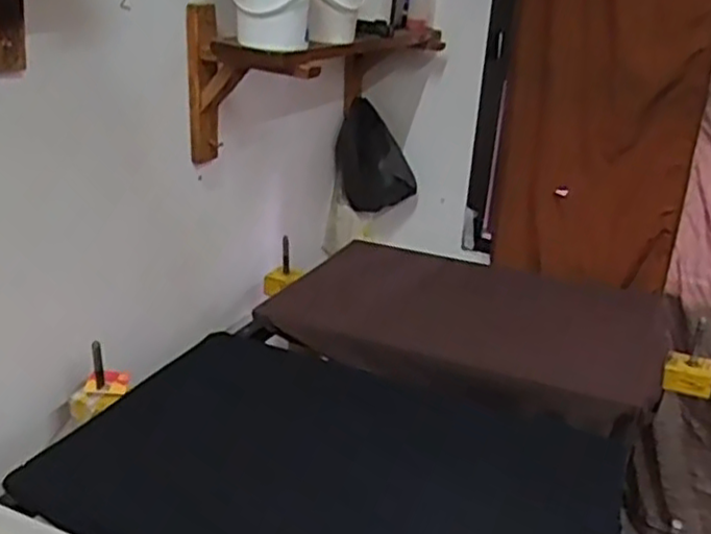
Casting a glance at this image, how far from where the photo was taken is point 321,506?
104.2 cm

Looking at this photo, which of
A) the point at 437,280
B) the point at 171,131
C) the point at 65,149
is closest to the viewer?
the point at 65,149

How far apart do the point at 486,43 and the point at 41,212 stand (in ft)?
2.964

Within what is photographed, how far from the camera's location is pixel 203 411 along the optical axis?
1.065 m

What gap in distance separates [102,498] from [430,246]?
0.952 meters

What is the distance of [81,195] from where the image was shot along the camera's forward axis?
40.89 inches

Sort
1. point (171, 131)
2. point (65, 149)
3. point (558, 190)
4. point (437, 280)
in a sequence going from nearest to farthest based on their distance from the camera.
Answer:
point (65, 149), point (171, 131), point (437, 280), point (558, 190)

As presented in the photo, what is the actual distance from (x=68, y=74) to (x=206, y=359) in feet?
1.414

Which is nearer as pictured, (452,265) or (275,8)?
(275,8)

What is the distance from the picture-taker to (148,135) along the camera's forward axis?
1.144 meters

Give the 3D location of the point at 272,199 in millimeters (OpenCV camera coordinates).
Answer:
(-169, -137, 1506)

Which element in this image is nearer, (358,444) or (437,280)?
(358,444)

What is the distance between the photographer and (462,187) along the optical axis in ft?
5.307

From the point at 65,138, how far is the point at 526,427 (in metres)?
0.724

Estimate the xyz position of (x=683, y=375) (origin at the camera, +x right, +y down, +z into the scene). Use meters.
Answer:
(0.506, 0.168, 1.136)

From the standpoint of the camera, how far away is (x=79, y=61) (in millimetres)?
968

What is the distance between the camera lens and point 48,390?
107.1 centimetres

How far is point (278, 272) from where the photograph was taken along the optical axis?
136.9 centimetres

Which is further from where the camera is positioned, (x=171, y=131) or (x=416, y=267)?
(x=416, y=267)

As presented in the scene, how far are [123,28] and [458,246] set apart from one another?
93.2 centimetres

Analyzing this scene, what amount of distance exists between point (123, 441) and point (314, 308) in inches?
13.87

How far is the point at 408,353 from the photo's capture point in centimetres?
115.1

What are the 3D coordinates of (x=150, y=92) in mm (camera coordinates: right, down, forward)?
(-308, -263, 1108)
